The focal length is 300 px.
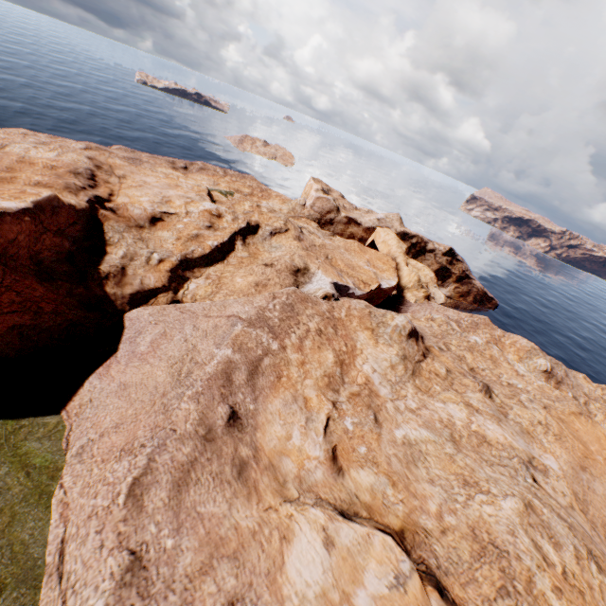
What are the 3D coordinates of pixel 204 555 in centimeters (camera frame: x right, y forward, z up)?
(-364, 1115, -928)

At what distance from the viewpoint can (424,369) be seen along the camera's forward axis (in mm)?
27594

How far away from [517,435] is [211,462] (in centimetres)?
2310

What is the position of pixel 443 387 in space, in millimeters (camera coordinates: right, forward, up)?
(12247, 26391, -7381)

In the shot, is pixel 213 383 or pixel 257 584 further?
pixel 213 383

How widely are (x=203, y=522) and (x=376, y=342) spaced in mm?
19488

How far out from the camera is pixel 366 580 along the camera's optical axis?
40.3ft

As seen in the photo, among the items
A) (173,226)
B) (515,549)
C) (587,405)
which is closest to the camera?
(515,549)

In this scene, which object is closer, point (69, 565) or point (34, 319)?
point (69, 565)

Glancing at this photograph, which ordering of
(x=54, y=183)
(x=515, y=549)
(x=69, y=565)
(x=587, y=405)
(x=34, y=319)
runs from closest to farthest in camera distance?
(x=69, y=565)
(x=515, y=549)
(x=34, y=319)
(x=54, y=183)
(x=587, y=405)

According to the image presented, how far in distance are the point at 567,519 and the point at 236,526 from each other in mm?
18656

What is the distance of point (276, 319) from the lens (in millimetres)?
23484

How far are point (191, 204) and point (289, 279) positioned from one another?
57.7 ft

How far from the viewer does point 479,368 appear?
32344 mm

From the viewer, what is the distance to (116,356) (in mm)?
19422

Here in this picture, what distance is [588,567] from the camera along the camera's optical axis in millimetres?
15211

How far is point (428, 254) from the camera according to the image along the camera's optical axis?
67.8 m

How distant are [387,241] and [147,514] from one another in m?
53.8

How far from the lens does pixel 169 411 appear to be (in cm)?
1562

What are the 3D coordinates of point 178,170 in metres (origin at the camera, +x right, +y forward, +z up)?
(-20.78, 50.56, 22.04)

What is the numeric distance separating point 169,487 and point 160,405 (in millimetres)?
4791

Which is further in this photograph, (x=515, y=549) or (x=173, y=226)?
(x=173, y=226)

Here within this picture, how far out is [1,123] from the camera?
199 ft
